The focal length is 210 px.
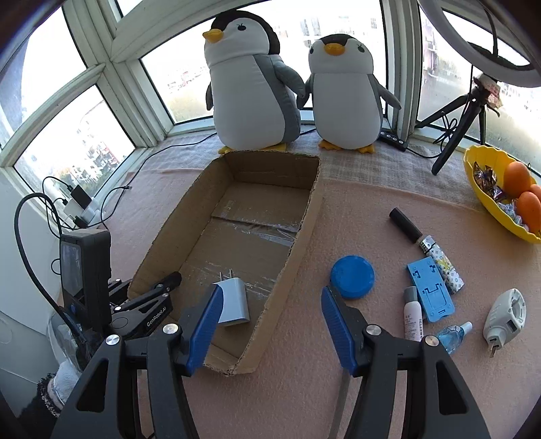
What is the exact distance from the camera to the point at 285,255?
0.254m

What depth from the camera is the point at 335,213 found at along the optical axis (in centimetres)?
27.5

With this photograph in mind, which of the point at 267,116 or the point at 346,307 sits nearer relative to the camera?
the point at 346,307

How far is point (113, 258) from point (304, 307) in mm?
381

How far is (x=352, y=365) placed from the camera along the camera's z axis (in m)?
0.060

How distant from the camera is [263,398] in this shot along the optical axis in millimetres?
170

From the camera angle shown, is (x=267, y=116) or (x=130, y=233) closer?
(x=267, y=116)

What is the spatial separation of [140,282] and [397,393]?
0.322 metres

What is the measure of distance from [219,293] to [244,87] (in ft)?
1.102

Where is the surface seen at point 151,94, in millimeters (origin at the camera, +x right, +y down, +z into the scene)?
(-374, -439, 463)

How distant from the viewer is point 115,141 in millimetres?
495

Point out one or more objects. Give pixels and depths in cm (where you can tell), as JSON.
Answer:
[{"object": "yellow bowl", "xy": [486, 200]}, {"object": "patterned lighter", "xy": [441, 263], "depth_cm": 18.8}, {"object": "small white bottle", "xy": [414, 313], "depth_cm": 16.6}, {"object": "black tube", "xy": [405, 224], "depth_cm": 22.6}, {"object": "pink cloth", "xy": [305, 388], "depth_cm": 16.8}, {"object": "blue phone stand", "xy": [429, 288], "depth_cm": 17.6}]

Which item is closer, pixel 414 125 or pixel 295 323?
pixel 295 323

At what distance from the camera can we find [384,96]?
24.5 cm

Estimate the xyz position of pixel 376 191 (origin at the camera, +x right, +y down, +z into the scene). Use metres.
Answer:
(0.156, -0.064, 0.278)

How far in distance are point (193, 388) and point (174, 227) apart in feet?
0.690

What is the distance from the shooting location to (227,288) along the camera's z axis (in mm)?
216

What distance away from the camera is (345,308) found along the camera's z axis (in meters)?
0.089
